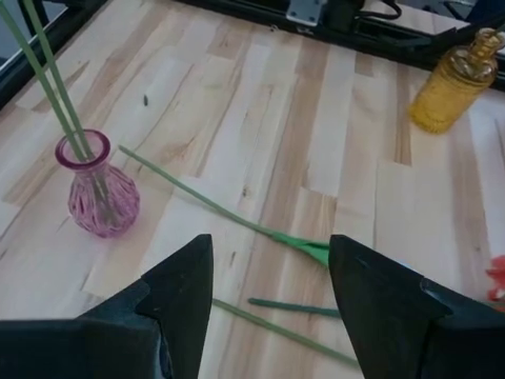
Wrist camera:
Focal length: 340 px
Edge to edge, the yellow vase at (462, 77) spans 6 centimetres.
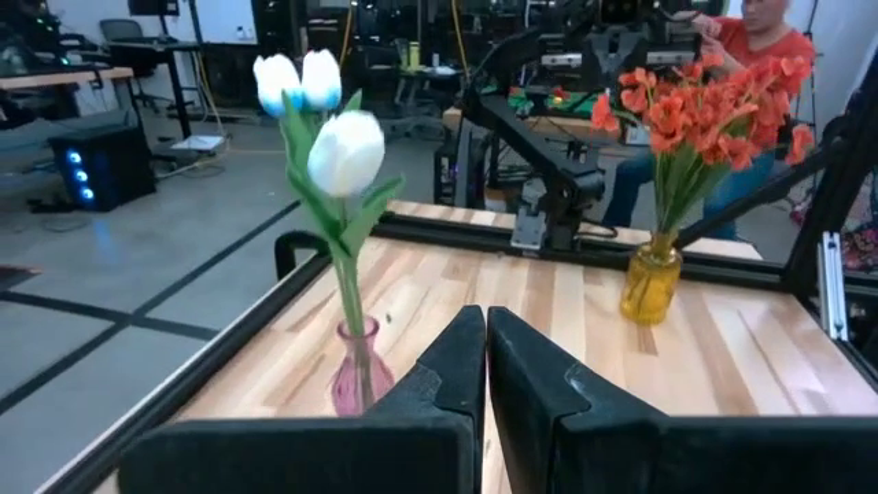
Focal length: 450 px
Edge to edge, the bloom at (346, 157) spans 3 centimetres.
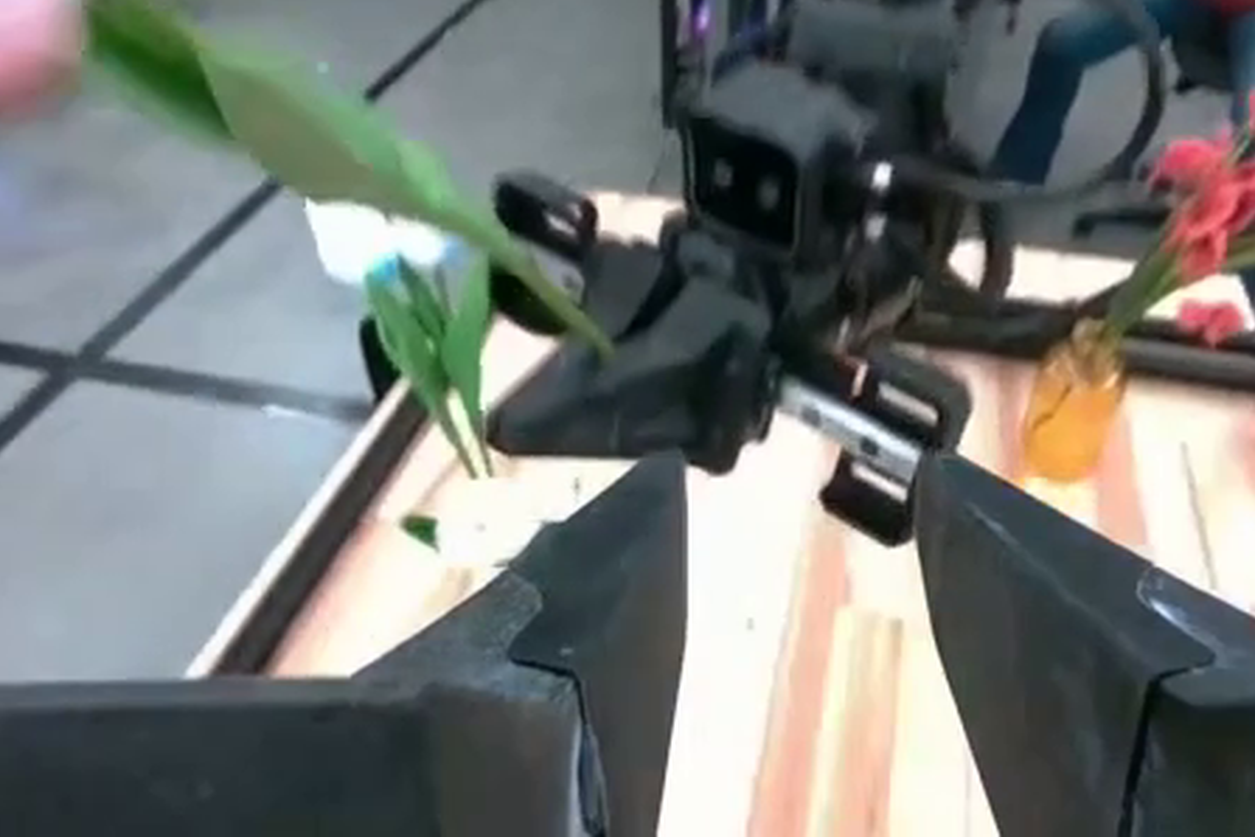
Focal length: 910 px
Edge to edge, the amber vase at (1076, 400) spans 6 centimetres.
